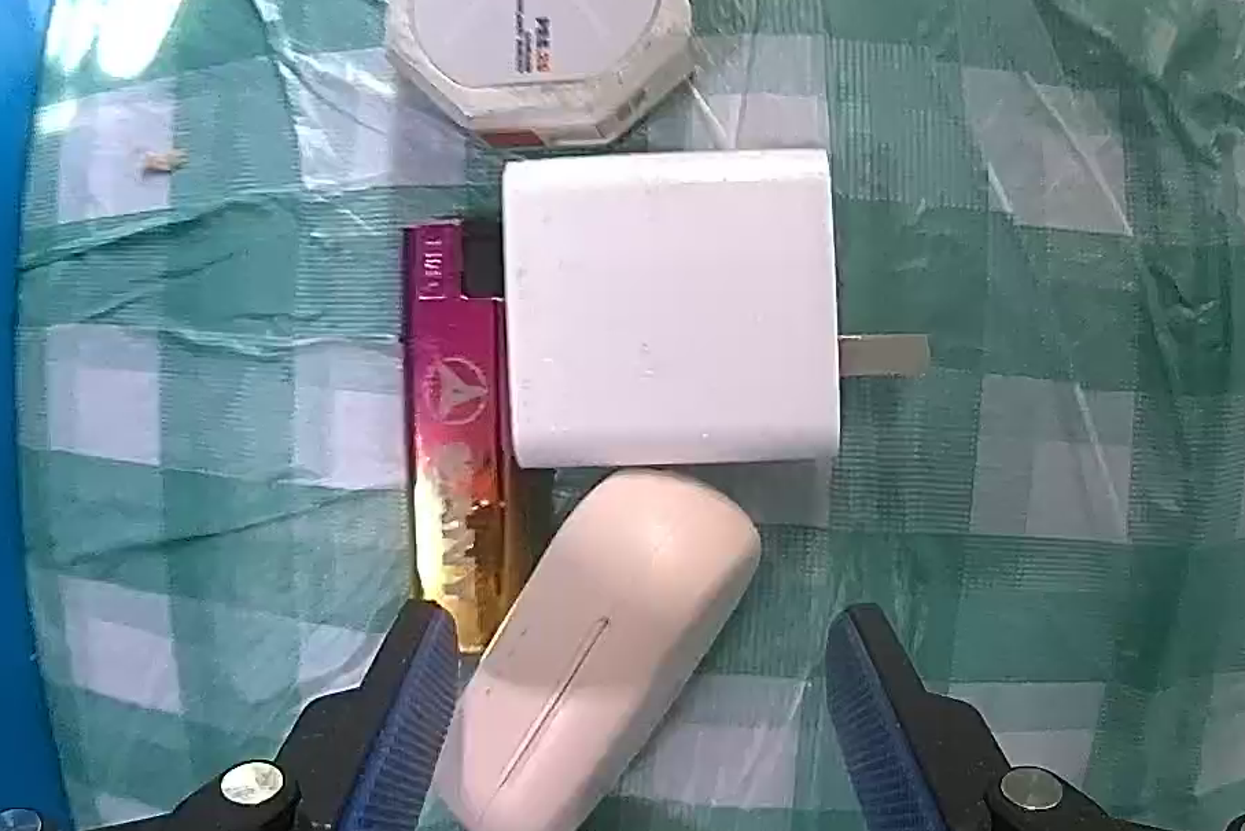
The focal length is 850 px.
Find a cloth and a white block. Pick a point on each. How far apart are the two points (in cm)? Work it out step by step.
Cloth: pixel (1218, 102), depth ≈ 13.5 cm
White block: pixel (669, 287), depth ≈ 12.4 cm
Offset in the image plane ≈ 12.3 cm
Depth offset = 13.5 - 12.4 = 1.1 cm
Distance = sqrt(offset in the image plane^2 + depth offset^2) = sqrt(12.3^2 + 1.1^2) = 12.3 cm
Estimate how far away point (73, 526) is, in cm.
16.7
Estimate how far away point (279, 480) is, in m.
0.161
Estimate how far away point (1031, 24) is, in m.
0.139
